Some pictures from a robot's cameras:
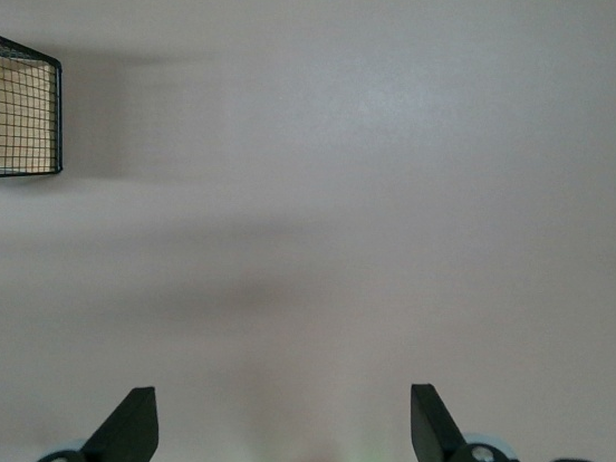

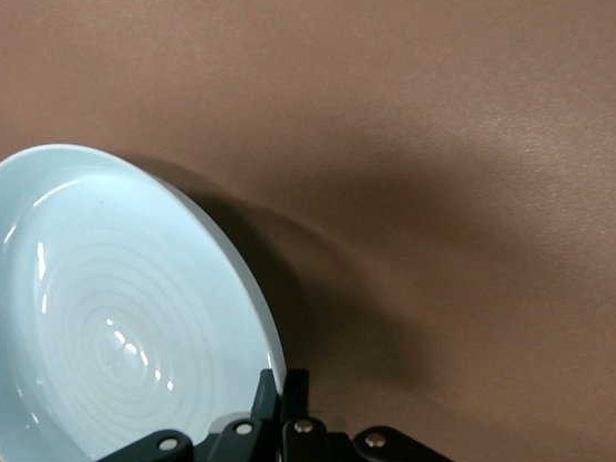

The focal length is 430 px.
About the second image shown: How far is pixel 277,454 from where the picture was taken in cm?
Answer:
12.8 cm
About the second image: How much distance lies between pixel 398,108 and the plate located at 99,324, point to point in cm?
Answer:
16.3 cm
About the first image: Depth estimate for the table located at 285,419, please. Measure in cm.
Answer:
69.7 cm
